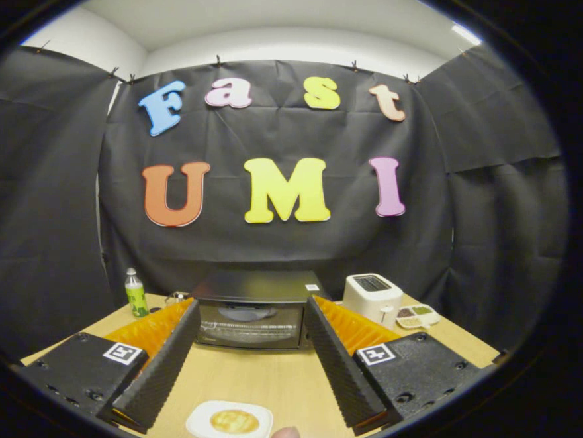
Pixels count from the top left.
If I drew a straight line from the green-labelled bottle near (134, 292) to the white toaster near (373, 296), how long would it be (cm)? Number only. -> 69.2
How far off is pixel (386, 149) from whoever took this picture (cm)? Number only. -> 93.8
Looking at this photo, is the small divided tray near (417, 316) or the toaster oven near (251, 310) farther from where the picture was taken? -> small divided tray
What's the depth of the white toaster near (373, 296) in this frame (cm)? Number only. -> 49.9
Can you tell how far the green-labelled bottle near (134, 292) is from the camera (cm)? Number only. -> 50.1
